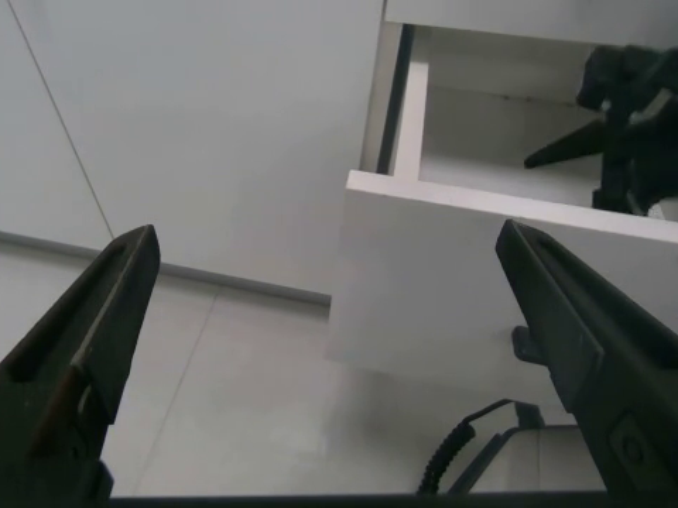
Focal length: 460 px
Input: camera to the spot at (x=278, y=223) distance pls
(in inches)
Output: 25.8
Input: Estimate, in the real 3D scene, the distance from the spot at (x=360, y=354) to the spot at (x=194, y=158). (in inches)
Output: 13.6
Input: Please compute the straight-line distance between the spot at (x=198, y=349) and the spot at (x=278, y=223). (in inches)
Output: 12.6
